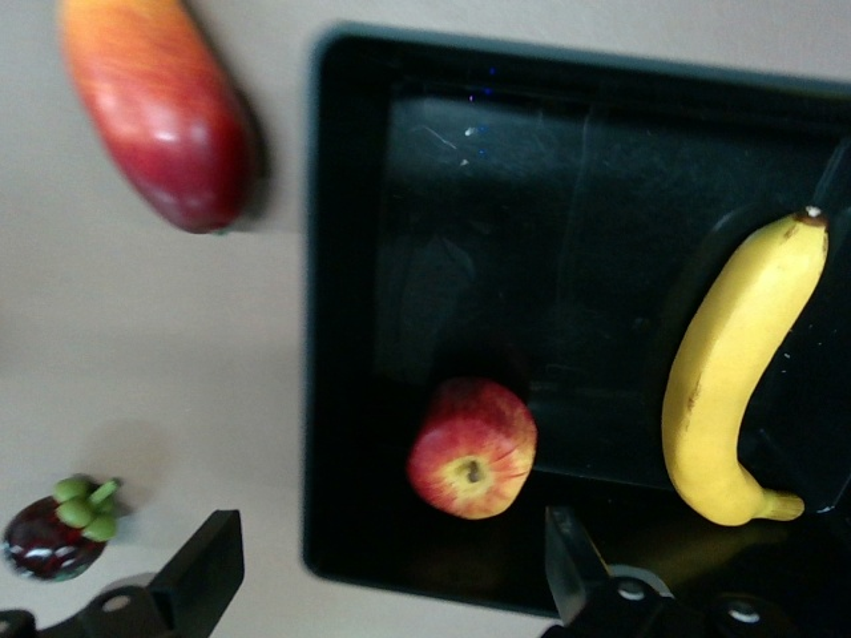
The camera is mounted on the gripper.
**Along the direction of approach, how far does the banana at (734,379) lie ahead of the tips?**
3.7in from the fingertips.

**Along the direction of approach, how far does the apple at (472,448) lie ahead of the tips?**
3.6in from the fingertips.

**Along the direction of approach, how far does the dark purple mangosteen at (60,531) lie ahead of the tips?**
6.7in from the fingertips.

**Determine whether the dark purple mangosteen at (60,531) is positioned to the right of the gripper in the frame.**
no

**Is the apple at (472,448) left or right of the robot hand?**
Right, that's it.

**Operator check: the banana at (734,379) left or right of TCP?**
Right!

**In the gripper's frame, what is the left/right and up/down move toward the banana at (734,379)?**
Shift 6.4in to the right and 1.1in up.

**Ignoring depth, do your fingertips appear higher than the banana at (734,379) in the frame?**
No.

